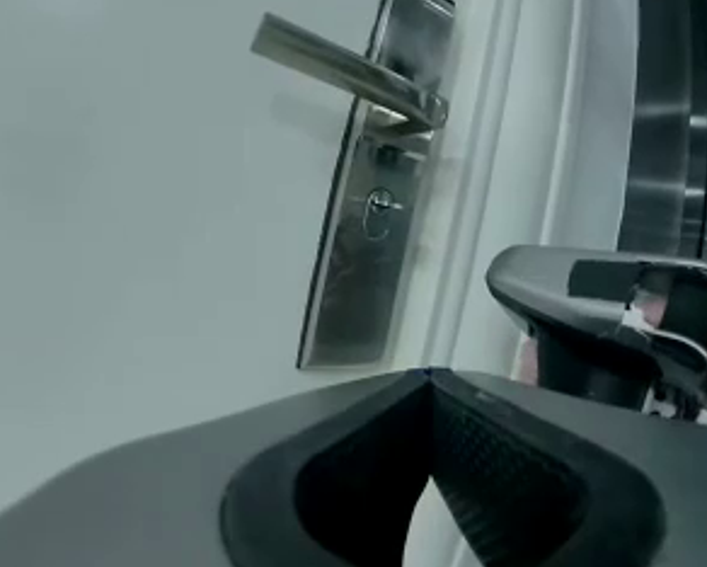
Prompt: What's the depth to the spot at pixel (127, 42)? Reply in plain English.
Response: In camera coordinates, the spot at pixel (127, 42) has a depth of 183 mm.

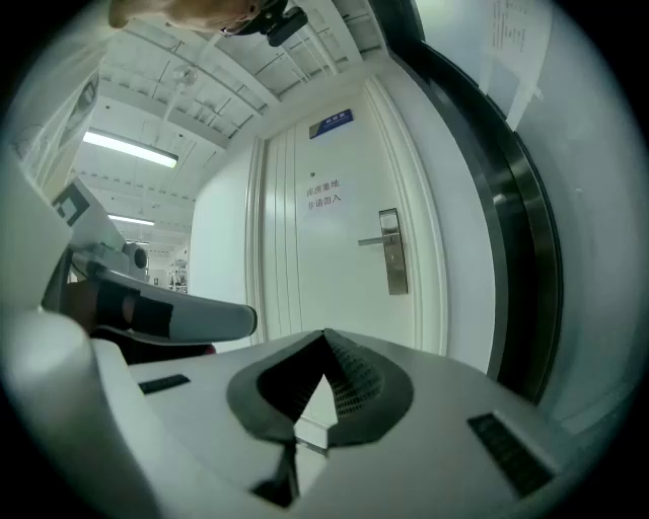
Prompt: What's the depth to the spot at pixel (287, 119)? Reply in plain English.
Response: In camera coordinates, the spot at pixel (287, 119) has a depth of 996 mm.

